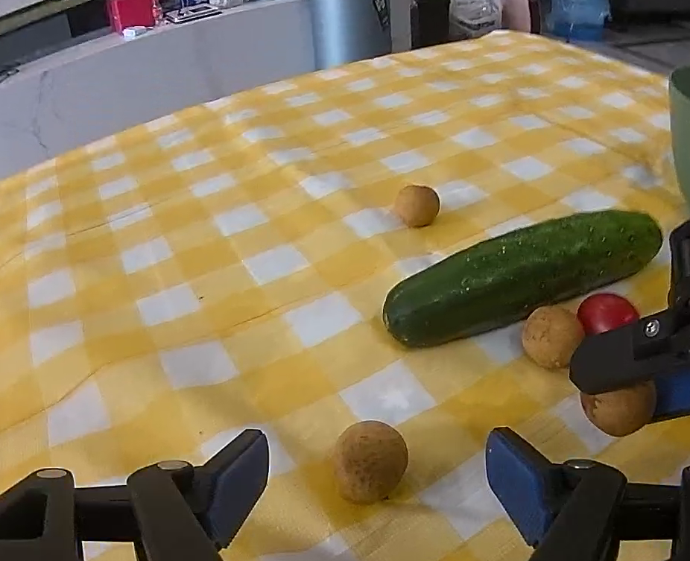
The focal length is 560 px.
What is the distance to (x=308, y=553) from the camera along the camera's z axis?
0.549 ft

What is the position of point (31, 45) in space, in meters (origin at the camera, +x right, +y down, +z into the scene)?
(-1.011, -0.760, 1.466)

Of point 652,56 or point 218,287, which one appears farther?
point 652,56

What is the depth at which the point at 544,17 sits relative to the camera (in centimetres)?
227.4

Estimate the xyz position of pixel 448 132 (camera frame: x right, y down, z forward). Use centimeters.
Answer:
(7.9, -11.5, 41.4)

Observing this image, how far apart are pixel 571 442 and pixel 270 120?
1.212 ft

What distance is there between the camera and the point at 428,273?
9.08 inches

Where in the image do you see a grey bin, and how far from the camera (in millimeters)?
(349,16), 1484 millimeters

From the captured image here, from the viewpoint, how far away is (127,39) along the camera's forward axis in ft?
4.699

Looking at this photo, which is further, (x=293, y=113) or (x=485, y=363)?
(x=293, y=113)

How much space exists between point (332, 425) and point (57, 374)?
13.8 cm

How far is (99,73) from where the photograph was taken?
4.614ft

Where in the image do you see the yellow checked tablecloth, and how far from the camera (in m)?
(136, 273), 0.304 m

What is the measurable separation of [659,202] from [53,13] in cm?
180.1

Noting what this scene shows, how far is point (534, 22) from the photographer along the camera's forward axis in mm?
2019

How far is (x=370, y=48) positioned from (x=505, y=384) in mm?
1526

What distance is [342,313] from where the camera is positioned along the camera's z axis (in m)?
0.260

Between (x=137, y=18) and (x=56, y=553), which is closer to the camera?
(x=56, y=553)

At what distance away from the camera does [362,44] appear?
1539 mm
